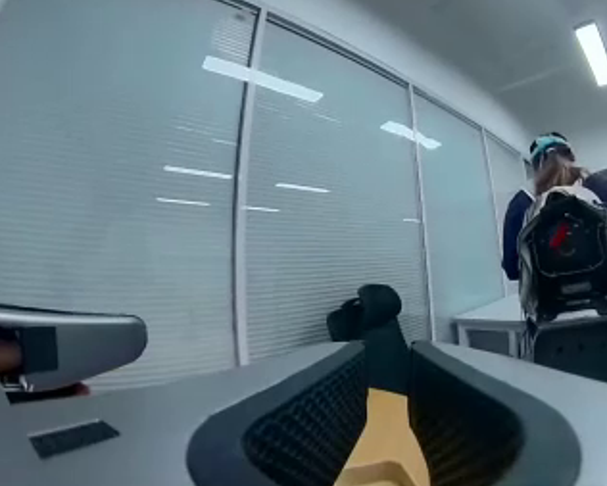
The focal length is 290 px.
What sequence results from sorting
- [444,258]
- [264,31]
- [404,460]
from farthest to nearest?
[444,258], [264,31], [404,460]

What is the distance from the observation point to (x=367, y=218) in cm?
142.6

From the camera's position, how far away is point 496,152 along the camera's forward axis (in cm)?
226.3

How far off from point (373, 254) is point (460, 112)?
1516 millimetres

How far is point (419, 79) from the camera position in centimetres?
179.3

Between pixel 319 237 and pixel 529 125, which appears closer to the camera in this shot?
pixel 319 237

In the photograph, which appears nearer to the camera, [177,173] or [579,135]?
[177,173]

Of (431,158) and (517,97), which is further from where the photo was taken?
(517,97)

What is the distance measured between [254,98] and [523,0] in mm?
2776

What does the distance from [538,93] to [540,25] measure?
1235 mm

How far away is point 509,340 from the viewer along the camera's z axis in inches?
77.45

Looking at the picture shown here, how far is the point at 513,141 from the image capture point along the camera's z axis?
2544mm

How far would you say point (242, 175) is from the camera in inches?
44.93

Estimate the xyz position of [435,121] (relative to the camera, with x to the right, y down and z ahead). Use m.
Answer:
(0.909, -0.867, 1.807)

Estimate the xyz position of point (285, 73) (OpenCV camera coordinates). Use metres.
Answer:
(-0.122, -0.788, 1.272)

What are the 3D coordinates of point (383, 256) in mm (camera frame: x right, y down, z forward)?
(400, 75, 1451)

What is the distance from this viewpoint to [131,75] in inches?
38.17

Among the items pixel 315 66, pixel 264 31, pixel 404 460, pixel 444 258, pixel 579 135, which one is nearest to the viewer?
pixel 404 460

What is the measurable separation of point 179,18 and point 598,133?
457.4 cm

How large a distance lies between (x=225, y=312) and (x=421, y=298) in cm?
104.6

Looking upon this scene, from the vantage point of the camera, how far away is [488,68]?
2.490 meters

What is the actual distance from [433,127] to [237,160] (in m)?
1.400

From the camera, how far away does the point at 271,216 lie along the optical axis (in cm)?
119.9
